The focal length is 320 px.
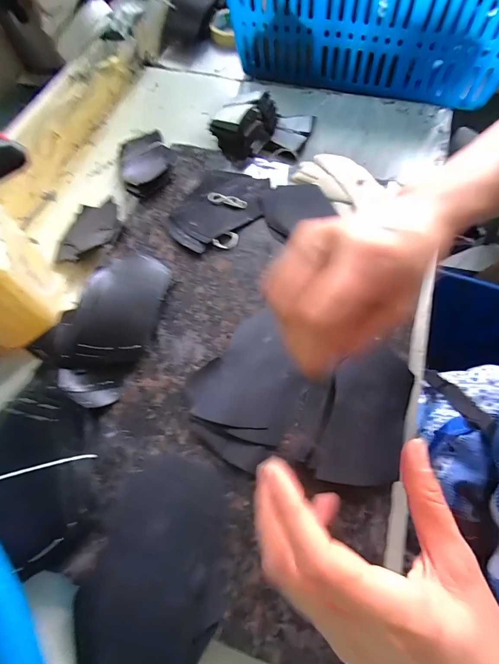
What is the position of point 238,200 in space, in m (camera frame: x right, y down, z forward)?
(-0.014, -0.165, 0.405)

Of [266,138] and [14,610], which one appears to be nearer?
[14,610]

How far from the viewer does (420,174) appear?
1.530 ft

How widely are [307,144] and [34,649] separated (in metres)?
0.574

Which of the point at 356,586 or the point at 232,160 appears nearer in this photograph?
the point at 356,586

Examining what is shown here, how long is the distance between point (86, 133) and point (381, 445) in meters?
0.599

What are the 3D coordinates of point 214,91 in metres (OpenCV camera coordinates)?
(-0.059, -0.408, 0.549)

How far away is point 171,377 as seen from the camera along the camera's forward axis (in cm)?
32.3

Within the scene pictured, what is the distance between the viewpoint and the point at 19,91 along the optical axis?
169.2 centimetres

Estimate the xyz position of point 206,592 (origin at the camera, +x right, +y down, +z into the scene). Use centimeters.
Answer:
(-3.2, 19.8, 24.6)

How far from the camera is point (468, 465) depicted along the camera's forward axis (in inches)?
13.22

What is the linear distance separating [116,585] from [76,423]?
12.9 cm

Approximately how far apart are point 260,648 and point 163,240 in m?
0.393

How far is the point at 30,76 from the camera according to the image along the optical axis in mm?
1640

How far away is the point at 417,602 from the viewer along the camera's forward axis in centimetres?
14.1

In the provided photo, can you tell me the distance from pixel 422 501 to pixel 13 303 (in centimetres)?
36.3

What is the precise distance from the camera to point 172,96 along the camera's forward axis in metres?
0.546

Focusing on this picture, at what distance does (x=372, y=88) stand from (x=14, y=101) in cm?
207.3

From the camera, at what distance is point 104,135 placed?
1.713 ft

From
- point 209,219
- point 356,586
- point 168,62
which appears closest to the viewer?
point 356,586

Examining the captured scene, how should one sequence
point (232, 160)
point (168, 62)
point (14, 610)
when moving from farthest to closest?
point (168, 62) > point (232, 160) > point (14, 610)

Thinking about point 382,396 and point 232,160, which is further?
point 232,160

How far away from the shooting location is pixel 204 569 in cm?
25.2
